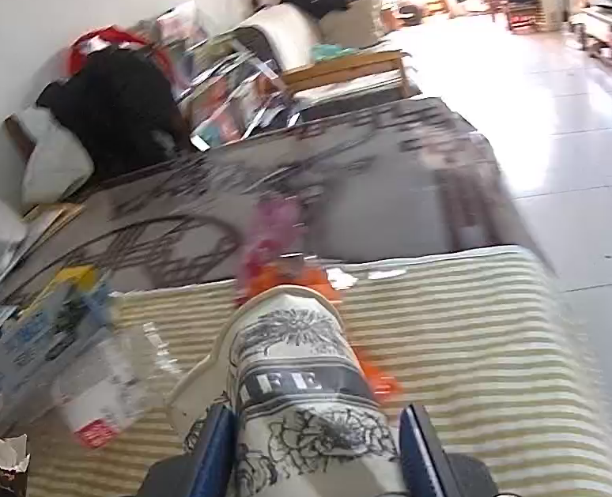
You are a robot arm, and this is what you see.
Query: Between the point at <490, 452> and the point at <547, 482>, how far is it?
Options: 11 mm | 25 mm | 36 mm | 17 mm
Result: 36 mm
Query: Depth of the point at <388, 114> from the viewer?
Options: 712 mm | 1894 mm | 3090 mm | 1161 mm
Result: 712 mm
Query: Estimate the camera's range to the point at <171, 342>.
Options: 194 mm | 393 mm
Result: 393 mm
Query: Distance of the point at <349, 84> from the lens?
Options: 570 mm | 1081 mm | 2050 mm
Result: 2050 mm
